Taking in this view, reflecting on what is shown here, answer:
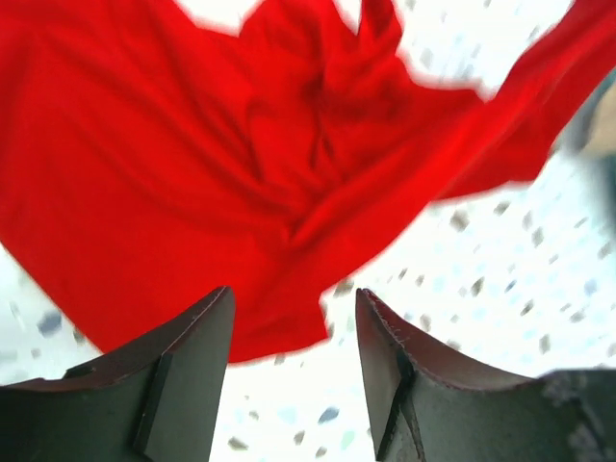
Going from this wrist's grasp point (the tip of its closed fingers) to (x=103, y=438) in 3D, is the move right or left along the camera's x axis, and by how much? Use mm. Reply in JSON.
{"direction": "left", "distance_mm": 23}

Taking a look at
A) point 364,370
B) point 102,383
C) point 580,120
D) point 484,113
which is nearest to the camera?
point 102,383

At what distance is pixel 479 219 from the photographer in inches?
15.54

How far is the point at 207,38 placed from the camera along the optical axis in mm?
289

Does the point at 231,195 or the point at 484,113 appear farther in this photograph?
the point at 231,195

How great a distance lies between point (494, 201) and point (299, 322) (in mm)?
252

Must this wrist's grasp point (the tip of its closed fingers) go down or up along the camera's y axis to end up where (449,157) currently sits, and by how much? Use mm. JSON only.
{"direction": "up", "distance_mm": 76}

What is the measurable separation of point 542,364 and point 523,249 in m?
0.128

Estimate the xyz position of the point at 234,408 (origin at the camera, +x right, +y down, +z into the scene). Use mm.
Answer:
(-62, 137, 292)

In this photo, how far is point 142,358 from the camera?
0.080 m

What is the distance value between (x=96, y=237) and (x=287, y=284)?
0.468ft

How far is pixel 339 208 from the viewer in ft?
0.955

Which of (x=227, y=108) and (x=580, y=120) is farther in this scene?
(x=580, y=120)

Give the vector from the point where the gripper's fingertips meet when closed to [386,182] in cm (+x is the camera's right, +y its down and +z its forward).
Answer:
(6.0, -6.2, 12.2)

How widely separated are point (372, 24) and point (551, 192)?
294 mm

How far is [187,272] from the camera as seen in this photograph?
28.6 cm

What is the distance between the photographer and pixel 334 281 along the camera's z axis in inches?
11.50

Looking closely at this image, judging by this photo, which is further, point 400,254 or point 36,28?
point 400,254

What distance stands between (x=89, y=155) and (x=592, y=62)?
359 millimetres

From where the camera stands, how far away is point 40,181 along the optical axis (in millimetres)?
258

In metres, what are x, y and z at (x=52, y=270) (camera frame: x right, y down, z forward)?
(-0.180, 0.025, 0.256)

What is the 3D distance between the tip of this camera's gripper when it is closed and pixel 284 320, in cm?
15.9

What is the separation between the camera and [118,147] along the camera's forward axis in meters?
0.277

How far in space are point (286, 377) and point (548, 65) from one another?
0.294 metres

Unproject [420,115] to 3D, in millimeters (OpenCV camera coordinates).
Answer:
(89, -99, 313)

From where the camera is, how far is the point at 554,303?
0.424 meters

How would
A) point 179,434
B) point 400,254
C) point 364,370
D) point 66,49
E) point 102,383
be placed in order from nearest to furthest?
point 102,383 → point 179,434 → point 364,370 → point 66,49 → point 400,254
